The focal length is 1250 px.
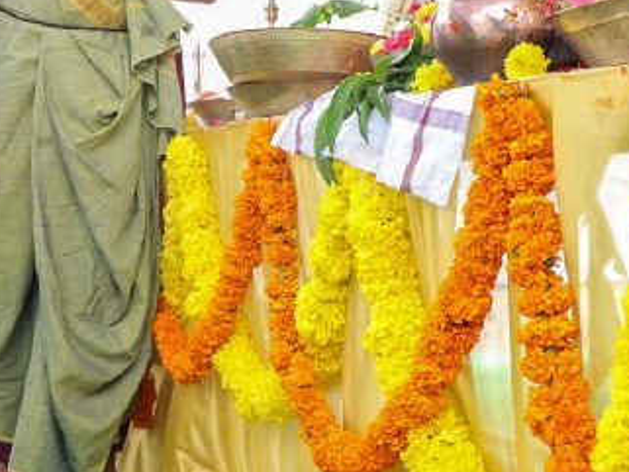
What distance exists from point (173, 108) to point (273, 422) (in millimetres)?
944

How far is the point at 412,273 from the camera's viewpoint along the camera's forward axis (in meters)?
2.32

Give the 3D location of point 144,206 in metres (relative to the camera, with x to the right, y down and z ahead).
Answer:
(-0.45, -0.08, 3.32)

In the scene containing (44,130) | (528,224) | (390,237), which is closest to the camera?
(528,224)

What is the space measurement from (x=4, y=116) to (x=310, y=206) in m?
0.98

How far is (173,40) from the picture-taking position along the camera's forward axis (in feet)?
11.0

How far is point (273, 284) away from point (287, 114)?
1.29 feet

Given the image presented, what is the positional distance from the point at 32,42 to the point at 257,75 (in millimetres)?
629

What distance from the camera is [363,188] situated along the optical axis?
7.79ft

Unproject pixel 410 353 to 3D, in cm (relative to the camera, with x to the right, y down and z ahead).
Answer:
(16, 21, 226)

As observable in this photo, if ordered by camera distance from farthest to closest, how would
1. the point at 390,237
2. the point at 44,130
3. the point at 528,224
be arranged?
the point at 44,130 → the point at 390,237 → the point at 528,224

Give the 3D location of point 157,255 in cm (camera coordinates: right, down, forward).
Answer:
(-42, 5, 337)

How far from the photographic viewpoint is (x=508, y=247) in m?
1.94

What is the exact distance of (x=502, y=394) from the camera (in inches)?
83.2

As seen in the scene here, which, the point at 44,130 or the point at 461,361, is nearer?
the point at 461,361

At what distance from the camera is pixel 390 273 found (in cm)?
232

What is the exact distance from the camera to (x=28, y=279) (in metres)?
3.27

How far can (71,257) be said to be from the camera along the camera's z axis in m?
3.22

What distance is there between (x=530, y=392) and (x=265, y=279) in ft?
3.95

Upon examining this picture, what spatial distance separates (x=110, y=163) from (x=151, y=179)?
0.49 ft

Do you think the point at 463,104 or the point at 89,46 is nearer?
the point at 463,104

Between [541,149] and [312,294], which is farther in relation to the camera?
[312,294]

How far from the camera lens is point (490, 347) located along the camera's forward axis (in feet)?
6.99
